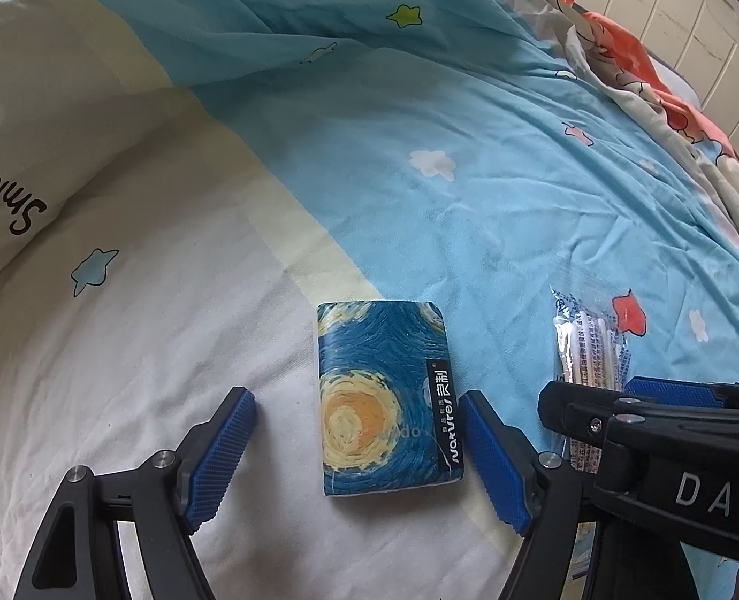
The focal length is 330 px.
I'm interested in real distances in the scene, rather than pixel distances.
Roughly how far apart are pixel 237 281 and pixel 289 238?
3.1 centimetres

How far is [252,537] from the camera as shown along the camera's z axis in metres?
0.089

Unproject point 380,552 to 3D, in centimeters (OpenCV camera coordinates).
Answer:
(0.5, 8.8, 9.0)

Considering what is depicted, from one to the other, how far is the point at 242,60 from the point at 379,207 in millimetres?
136

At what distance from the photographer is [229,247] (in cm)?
14.1

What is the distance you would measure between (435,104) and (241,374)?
21.2 cm

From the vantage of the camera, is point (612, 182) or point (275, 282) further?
point (612, 182)

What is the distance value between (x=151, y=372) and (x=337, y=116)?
180 mm

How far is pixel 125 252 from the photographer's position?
0.136 m

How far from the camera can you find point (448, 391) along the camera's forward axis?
10.2 cm

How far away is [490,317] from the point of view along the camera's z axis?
134 mm

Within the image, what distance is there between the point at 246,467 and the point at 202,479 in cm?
3.6

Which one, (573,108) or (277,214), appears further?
(573,108)

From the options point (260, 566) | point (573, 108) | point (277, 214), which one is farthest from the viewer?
point (573, 108)

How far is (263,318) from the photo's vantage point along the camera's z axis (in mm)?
127

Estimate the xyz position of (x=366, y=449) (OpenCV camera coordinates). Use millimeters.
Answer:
(-1, 43, 88)

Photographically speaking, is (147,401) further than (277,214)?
No

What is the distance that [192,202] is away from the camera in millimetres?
152

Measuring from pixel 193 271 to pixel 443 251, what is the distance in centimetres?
11.5

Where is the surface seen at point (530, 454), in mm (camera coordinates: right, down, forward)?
(44, 41, 74)

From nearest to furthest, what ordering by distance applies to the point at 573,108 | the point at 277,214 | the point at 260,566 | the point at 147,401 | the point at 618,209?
the point at 260,566
the point at 147,401
the point at 277,214
the point at 618,209
the point at 573,108

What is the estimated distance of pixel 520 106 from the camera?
206 millimetres

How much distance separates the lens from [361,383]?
9.7cm
